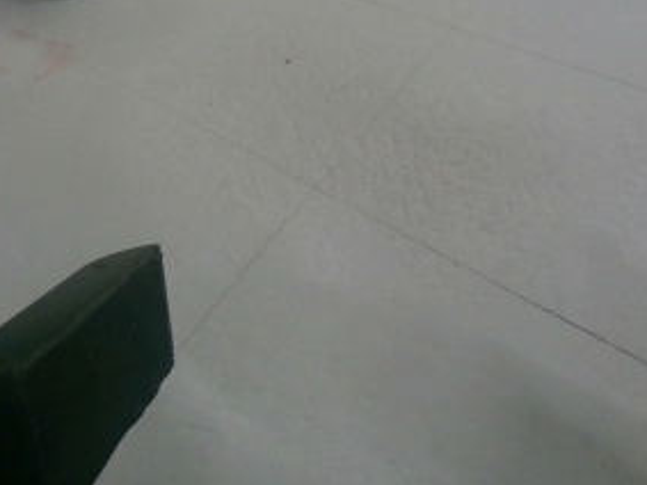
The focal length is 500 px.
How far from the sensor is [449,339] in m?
0.139

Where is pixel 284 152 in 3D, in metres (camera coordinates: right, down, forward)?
(-0.014, -0.033, 0.184)

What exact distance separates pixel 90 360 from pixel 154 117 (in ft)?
0.512

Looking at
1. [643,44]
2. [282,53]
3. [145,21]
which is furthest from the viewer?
[145,21]

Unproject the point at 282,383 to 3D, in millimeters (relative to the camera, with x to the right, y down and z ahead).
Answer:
(-11, 40, 144)

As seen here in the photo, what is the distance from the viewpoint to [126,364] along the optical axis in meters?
0.078

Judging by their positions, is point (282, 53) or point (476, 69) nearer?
point (476, 69)

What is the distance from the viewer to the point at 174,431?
144 mm

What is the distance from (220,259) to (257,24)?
11.8cm

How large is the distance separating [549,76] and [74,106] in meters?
0.195

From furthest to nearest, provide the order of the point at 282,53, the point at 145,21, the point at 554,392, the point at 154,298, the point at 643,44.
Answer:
the point at 145,21
the point at 282,53
the point at 643,44
the point at 554,392
the point at 154,298

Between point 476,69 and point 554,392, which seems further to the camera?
point 476,69

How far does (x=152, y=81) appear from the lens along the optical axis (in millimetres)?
218

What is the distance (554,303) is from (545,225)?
26 millimetres

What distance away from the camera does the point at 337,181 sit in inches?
6.80

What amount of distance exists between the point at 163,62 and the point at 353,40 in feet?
0.276

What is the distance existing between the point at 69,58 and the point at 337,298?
0.589ft

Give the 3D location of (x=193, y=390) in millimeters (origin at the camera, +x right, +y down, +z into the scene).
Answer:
(-37, 43, 148)

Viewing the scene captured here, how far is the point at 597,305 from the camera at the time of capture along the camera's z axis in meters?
0.134

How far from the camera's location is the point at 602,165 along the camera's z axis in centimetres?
15.5

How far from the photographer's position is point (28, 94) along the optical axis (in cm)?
22.9

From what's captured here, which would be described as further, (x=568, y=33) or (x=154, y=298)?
(x=568, y=33)

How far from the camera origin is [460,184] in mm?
162
